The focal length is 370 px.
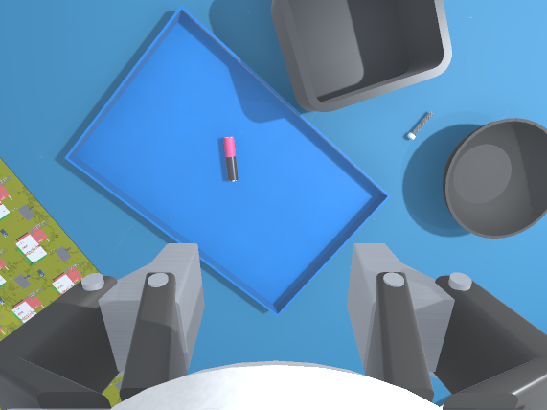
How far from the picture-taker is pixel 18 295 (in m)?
1.232

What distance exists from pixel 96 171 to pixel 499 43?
430 mm

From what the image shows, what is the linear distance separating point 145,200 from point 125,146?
5.9cm

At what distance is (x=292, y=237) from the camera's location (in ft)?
1.335

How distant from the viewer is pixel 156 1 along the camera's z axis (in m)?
0.340

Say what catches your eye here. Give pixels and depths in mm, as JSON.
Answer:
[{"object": "bin", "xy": [359, 32], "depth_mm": 358}, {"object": "tray", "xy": [187, 169], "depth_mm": 379}, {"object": "bowl", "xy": [503, 177], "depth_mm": 407}, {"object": "bolt", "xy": [420, 125], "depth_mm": 383}, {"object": "battery", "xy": [231, 158], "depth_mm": 369}]

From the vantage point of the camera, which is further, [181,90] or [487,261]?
[487,261]

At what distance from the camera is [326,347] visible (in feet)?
1.476

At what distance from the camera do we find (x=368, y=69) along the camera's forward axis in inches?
14.46

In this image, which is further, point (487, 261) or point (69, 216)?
point (487, 261)

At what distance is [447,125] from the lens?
39.1 centimetres

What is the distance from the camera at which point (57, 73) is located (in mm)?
349

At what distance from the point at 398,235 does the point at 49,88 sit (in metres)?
0.392

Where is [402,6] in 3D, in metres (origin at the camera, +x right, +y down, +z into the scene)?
(0.122, -0.187, 0.345)

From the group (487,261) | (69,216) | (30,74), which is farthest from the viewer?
(487,261)

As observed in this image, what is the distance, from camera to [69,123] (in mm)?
362

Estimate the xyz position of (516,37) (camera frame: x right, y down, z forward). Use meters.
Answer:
(0.247, -0.170, 0.373)

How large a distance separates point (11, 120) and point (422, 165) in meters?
0.422
